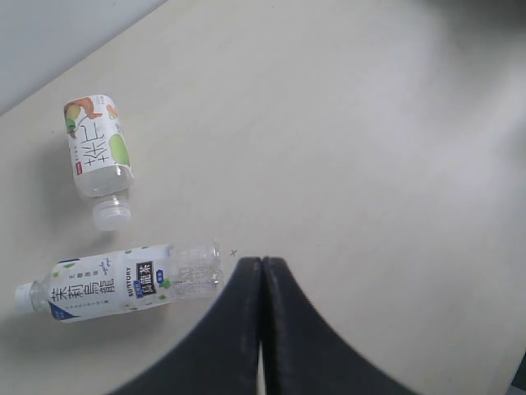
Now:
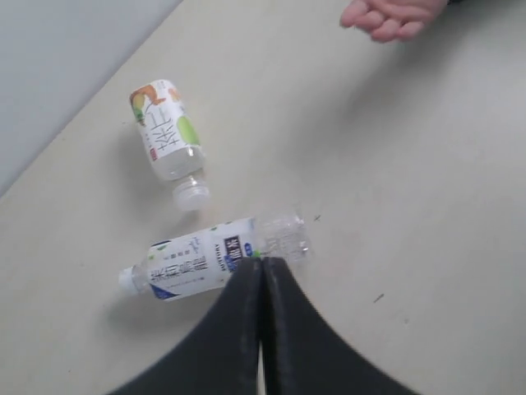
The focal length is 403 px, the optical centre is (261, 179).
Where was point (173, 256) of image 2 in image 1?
[79, 275]
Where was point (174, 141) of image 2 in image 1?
[103, 158]
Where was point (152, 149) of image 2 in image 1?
[78, 163]
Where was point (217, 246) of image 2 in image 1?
[128, 270]
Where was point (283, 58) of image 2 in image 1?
[225, 97]
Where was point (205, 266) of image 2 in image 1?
[112, 289]
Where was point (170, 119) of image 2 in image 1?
[103, 136]
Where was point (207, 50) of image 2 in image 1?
[153, 76]
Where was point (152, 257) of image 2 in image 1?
[57, 274]
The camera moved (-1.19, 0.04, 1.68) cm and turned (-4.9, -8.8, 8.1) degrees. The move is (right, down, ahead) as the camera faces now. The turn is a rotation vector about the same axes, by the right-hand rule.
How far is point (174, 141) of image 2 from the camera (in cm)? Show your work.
Same point in image 1: (103, 158)
Lens distortion: small
Corrected for the turn = (103, 158) rotated by (4.9, 8.8, -8.1) degrees = (166, 142)
Disparity in x = 166 − 174 = -8 px, too small to triangulate
Depth ≈ 46.9 cm
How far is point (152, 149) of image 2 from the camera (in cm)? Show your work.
Same point in image 1: (78, 163)
Lens distortion: small
Corrected for the turn = (78, 163) rotated by (4.9, 8.8, -8.1) degrees = (145, 151)
Disparity in x = 145 − 152 = -7 px, too small to triangulate
Depth ≈ 47.4 cm
